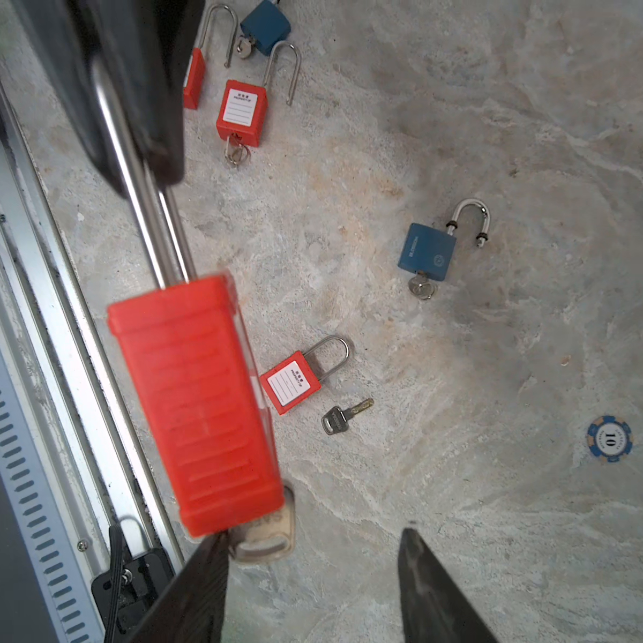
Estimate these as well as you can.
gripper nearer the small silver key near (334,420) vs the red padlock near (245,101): The small silver key
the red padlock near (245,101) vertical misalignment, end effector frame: 12.8 centimetres up
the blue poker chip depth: 33.7 centimetres
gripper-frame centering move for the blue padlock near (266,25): 3.1 centimetres to the left and 19.1 centimetres up
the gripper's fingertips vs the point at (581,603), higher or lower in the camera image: Higher
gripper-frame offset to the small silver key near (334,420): 3.3 centimetres to the right, 12.8 centimetres down and 21.7 centimetres forward
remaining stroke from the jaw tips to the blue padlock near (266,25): 38.6 centimetres
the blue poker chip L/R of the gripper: Right
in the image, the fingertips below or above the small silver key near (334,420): Below
